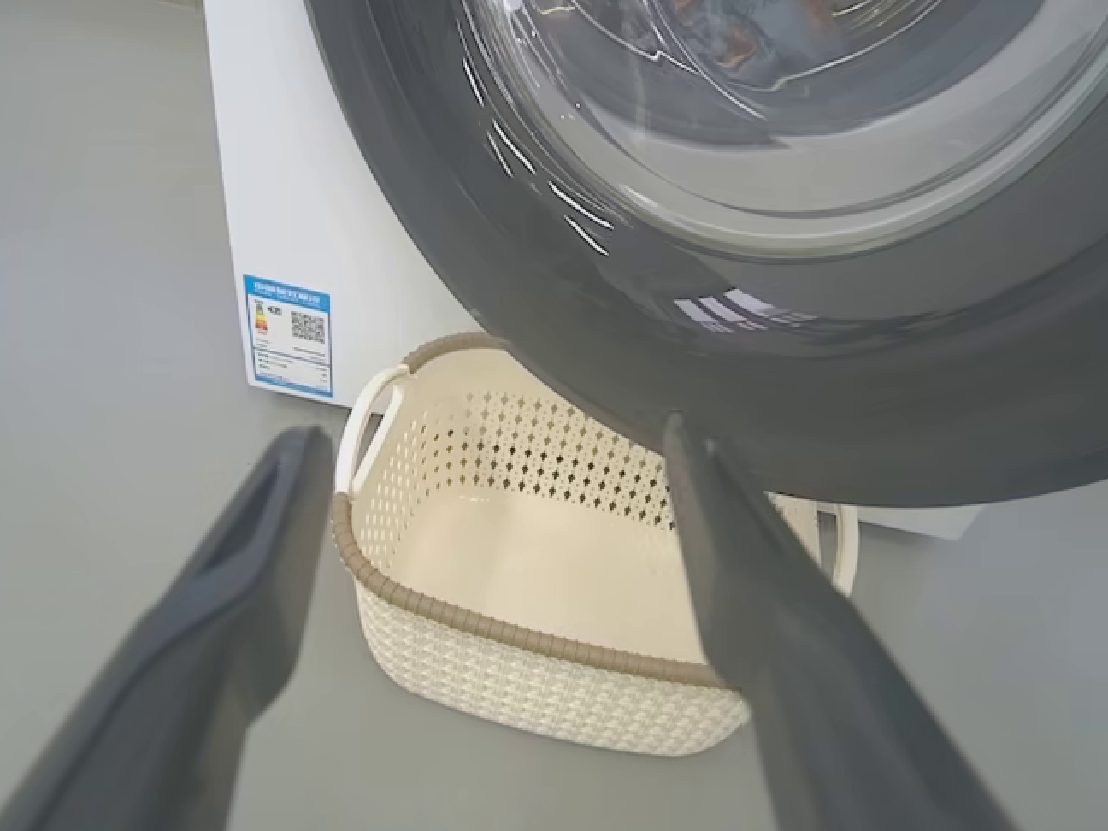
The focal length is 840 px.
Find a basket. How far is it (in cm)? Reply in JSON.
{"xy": [503, 522], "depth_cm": 62.5}
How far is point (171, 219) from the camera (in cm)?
83.8
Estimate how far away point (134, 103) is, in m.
0.972
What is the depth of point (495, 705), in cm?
46.2
